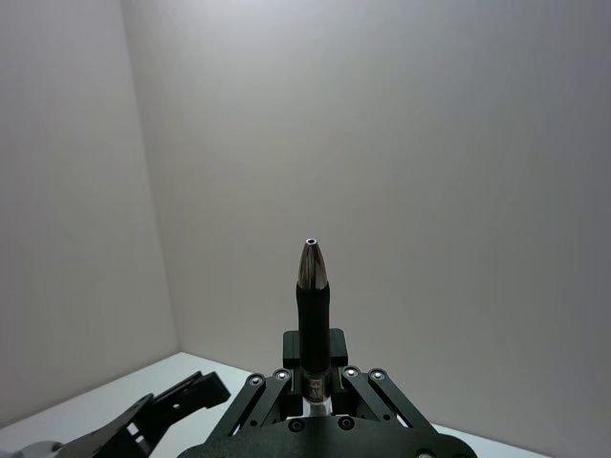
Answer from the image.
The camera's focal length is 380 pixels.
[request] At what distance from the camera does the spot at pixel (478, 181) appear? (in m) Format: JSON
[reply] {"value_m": 0.43}
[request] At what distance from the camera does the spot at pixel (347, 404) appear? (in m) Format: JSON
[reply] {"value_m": 0.13}
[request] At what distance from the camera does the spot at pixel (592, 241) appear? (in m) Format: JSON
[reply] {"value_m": 0.38}
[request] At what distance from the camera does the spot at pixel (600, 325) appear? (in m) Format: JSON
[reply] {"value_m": 0.39}
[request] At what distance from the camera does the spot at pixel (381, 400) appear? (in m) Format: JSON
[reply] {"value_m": 0.12}
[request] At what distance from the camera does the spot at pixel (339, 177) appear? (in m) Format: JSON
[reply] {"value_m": 0.55}
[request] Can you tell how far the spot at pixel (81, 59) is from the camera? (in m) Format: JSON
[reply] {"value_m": 0.74}
